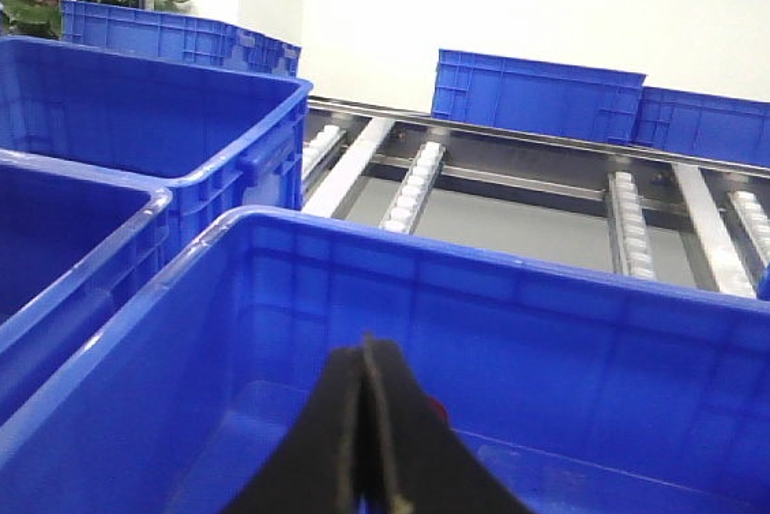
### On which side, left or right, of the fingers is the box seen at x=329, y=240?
left

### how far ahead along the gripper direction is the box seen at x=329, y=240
34.9 centimetres

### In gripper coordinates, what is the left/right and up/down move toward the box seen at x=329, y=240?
2.1 centimetres to the left, 12.0 centimetres down

